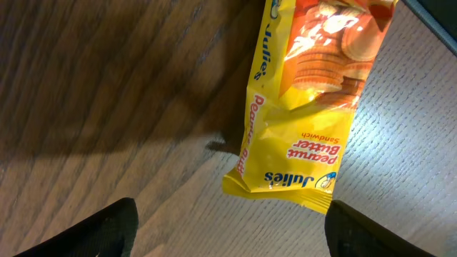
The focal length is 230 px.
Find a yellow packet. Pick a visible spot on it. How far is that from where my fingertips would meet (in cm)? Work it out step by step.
Where the fingertips would meet: pixel (228, 210), depth ≈ 9.5 cm
Yellow packet: pixel (321, 38), depth ≈ 8.4 cm
Ahead = object depth - fingertip depth = 8.4 - 9.5 = -1.1 cm
Right of the fingertips ≈ 3.4 cm
Down from the fingertips ≈ -6.7 cm
Distance = √(ahead² + right² + down²) = √((-1.1)² + 3.4² + (-6.7)²) = 7.6 cm
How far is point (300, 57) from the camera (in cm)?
8.6
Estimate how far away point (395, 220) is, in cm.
16.5
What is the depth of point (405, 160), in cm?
14.7
